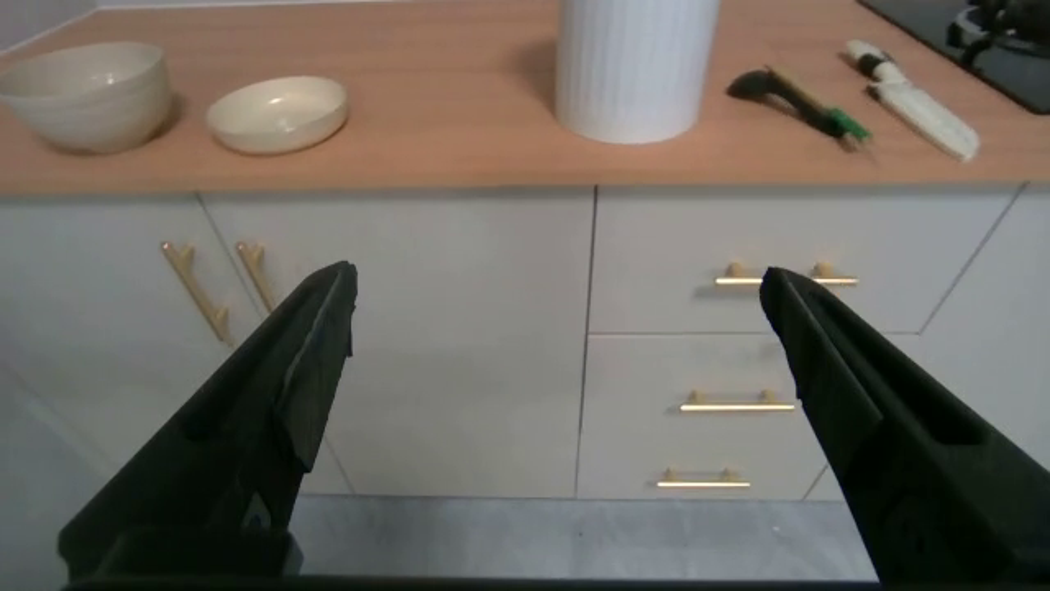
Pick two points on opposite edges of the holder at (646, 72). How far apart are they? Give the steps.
Real size ≈ 13.1 cm
Edge pixels: (556, 72), (706, 72)
Apparent size = 706 − 556 = 150 px
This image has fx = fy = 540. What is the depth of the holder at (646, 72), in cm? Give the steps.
Distance = focal length × real size ÷ apparent size = 540 × 13.1 ÷ 150 = 47.2 cm
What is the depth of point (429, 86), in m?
0.598
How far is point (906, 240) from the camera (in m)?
0.517
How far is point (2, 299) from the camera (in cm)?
62.5
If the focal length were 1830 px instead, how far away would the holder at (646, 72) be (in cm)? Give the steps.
Distance = focal length × real size ÷ apparent size = 1830 × 13.1 ÷ 150 = 159.8 cm
